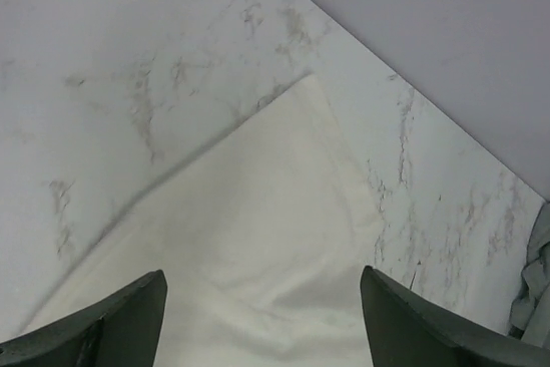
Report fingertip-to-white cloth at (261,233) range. 206 millimetres
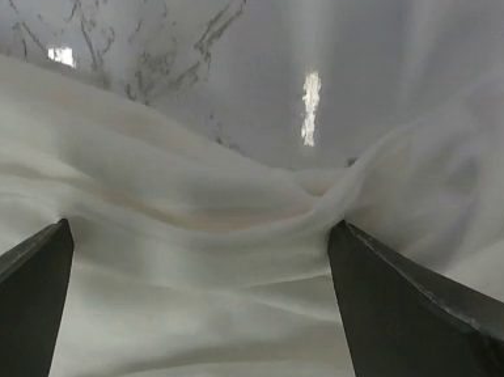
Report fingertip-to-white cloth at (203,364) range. 48 millimetres
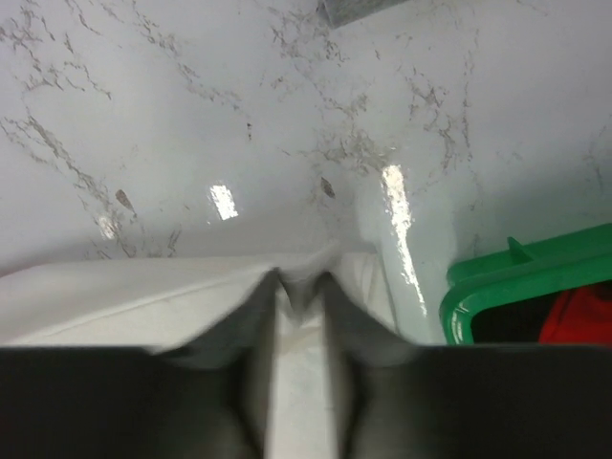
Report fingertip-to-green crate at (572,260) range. 115 millimetres
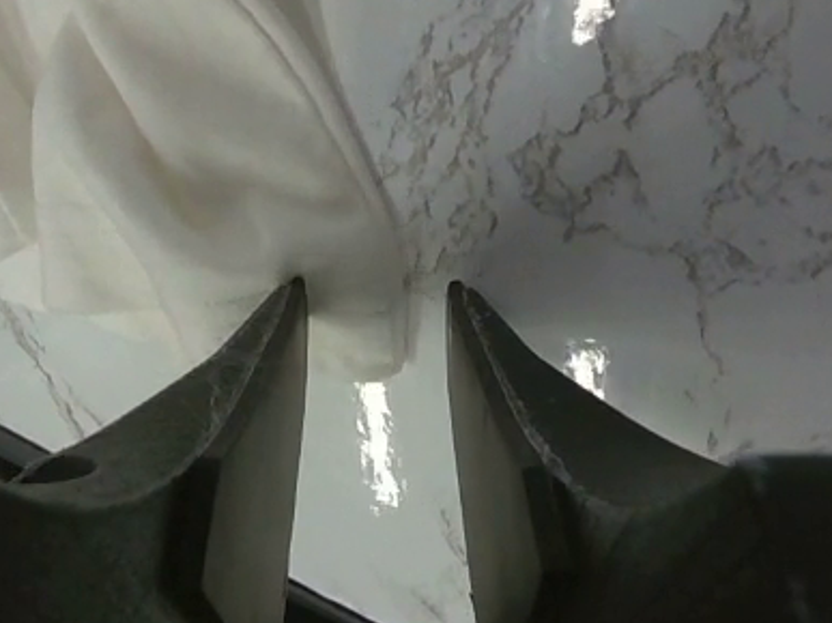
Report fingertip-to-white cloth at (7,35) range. 110 millimetres
